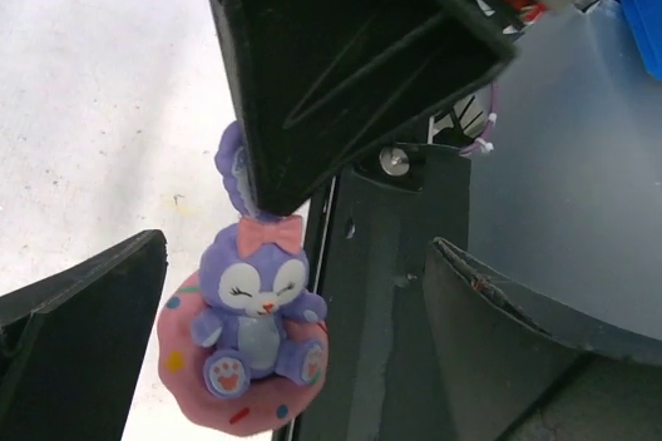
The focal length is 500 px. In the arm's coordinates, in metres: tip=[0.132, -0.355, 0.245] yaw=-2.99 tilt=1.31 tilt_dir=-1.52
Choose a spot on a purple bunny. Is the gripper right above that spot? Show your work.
Purple bunny: pixel (255, 266)
Where the gripper would land: (284, 254)
Offset right in the picture: about -0.009 m
Offset up in the picture: about -0.005 m
Picture right, in the arm's axes = (cos(yaw), sin(yaw)) = (cos(-2.99), sin(-2.99)) = (-0.989, -0.151)
Picture up, in the arm's axes = (-sin(yaw), cos(yaw)) = (0.151, -0.989)
Move = offset right * picture right + offset up * picture up = -0.009 * (-0.989, -0.151) + (-0.005) * (0.151, -0.989) = (0.008, 0.006) m
Target = tip + move = (0.132, -0.355) + (0.008, 0.006) = (0.140, -0.349) m
Distance to move = sqrt(0.008^2 + 0.006^2) = 0.010 m
Lined up (within 0.02 m)? 0.010 < 0.02, so yes
